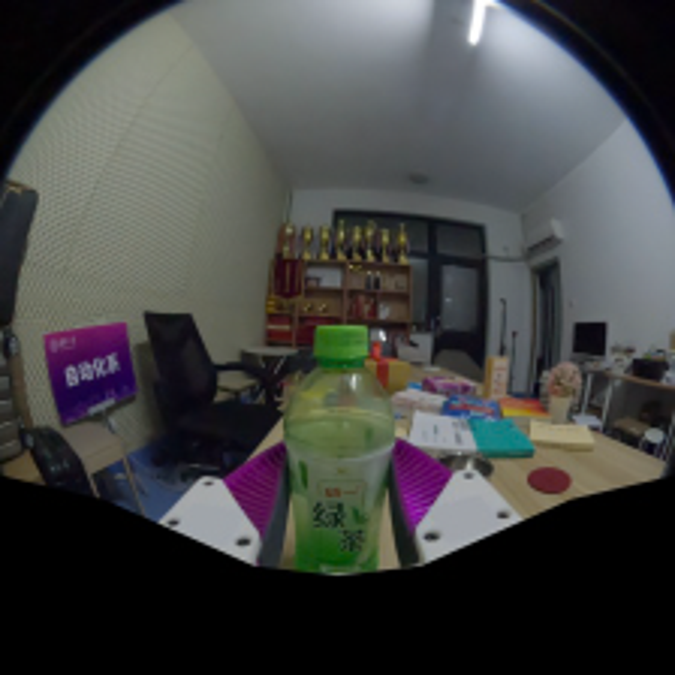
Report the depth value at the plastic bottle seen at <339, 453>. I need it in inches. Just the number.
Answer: 3.9
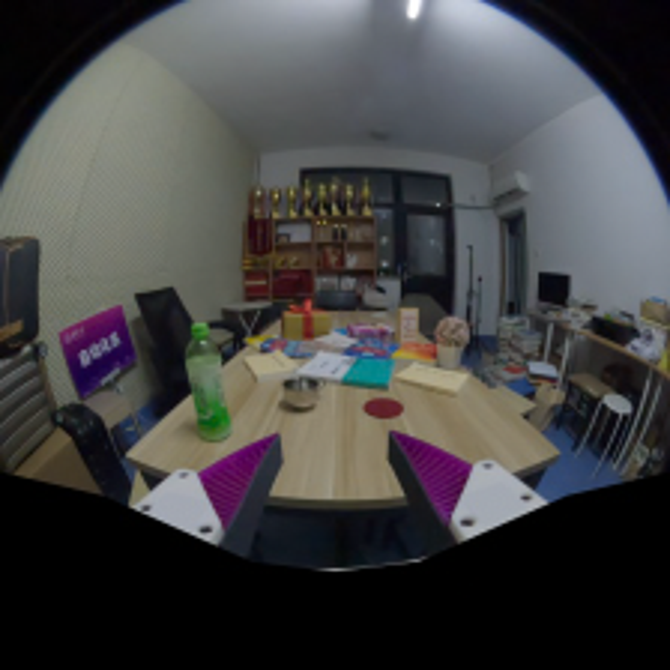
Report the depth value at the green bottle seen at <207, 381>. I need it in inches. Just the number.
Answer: 15.4
